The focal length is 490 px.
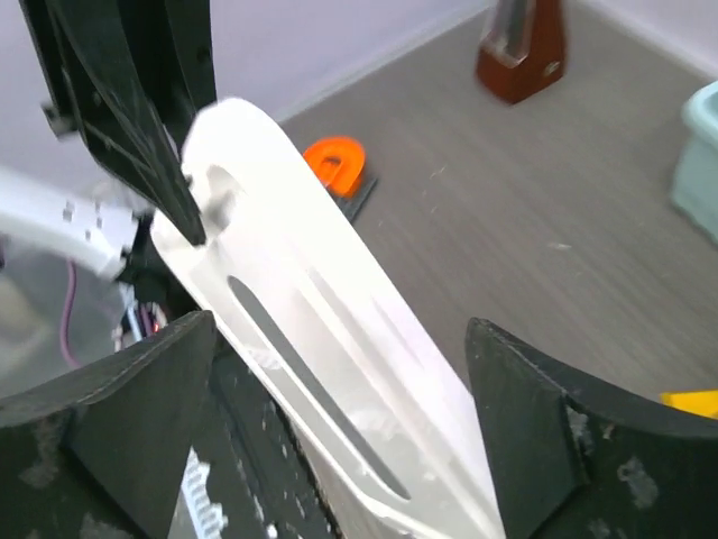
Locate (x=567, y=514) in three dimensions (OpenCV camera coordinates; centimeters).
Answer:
(3.6, 4.2, 8.4)

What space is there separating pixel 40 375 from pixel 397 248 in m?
0.500

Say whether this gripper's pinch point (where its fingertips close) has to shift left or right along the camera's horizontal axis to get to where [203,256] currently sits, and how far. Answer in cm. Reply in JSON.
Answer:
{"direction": "left", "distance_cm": 7.6}

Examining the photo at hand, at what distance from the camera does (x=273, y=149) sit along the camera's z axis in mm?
176

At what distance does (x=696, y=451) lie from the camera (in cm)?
5.3

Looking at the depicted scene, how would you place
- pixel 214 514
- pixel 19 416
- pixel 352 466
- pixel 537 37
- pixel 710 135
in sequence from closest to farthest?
pixel 19 416, pixel 352 466, pixel 710 135, pixel 214 514, pixel 537 37

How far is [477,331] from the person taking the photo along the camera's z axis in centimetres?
13.9

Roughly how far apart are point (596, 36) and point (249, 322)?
0.735m

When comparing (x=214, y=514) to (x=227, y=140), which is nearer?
(x=227, y=140)

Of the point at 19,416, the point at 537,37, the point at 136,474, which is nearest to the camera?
the point at 19,416

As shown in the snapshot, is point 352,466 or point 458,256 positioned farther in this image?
point 458,256

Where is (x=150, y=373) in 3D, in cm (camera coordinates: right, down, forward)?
(-4.5, 2.3, 10.4)

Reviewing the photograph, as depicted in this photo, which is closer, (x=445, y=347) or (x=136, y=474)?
(x=136, y=474)

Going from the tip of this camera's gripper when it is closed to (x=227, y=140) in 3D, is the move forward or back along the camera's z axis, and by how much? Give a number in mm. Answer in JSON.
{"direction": "forward", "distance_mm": 27}

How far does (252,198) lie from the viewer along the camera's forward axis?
0.620 ft

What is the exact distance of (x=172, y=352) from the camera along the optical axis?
11.6 centimetres

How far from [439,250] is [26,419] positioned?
0.563 m

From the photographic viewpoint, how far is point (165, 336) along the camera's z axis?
0.119 m

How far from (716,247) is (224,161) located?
22.70 inches

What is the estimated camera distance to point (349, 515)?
0.479 meters

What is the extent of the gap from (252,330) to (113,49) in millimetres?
165

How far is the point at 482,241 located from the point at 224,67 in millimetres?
485

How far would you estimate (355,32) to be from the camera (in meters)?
0.823

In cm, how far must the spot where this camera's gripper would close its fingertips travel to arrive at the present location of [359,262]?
4.3

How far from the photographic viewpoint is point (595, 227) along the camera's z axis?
58.5cm

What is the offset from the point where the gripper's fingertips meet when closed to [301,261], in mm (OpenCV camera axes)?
(-16, -21, 41)

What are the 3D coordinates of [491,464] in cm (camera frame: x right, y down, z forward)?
(3.4, 5.0, 12.4)
